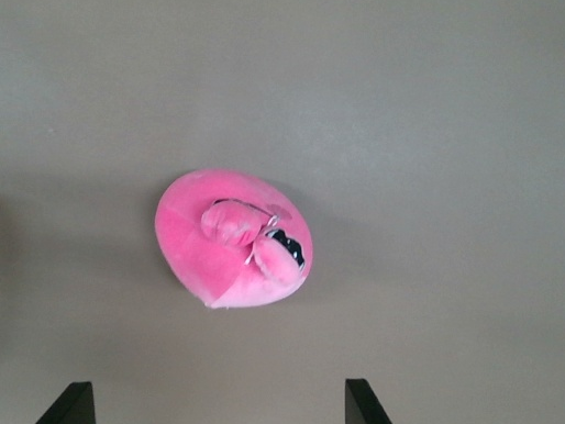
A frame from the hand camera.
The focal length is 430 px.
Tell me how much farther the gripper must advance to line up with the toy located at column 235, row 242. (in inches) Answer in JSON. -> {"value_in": 9.1}
